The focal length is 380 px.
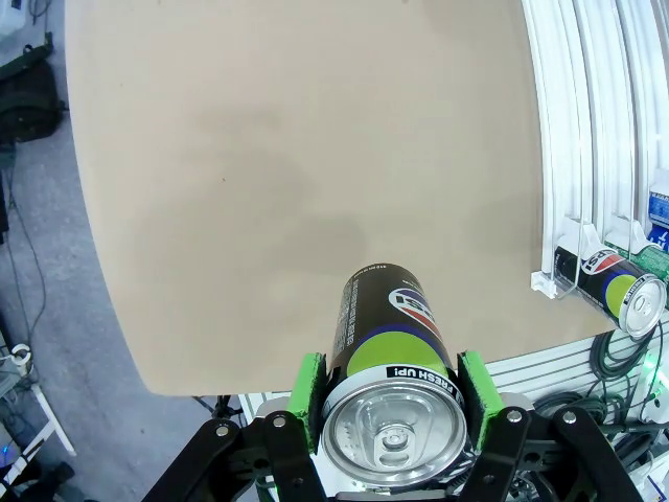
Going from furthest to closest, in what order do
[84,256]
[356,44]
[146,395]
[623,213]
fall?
1. [146,395]
2. [84,256]
3. [623,213]
4. [356,44]

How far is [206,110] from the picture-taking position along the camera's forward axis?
332 mm

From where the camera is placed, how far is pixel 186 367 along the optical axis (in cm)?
42.3

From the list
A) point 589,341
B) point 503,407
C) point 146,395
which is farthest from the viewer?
point 146,395

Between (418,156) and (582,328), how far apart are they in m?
0.309

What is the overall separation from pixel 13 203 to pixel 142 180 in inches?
58.83

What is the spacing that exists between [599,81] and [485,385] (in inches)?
15.26

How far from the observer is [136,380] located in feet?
4.865

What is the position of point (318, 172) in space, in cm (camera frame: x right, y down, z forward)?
(-1.4, -7.9, 35.2)

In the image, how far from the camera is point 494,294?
0.391 metres

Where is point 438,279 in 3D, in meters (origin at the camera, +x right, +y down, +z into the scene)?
(0.109, 0.025, 0.386)

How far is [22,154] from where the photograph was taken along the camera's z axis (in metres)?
1.164

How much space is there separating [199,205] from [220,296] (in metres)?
0.099

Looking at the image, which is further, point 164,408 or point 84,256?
point 164,408

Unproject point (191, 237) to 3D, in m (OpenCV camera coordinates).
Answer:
(-0.146, -0.018, 0.372)

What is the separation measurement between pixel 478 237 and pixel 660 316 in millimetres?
203

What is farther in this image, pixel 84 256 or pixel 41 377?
pixel 41 377

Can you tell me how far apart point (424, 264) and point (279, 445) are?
1.026ft

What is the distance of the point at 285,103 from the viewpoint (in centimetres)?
33.1

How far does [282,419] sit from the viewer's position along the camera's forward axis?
0.098 meters

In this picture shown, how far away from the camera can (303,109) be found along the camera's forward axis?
0.333 m

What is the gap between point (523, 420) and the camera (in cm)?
8.7

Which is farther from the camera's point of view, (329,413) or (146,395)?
(146,395)
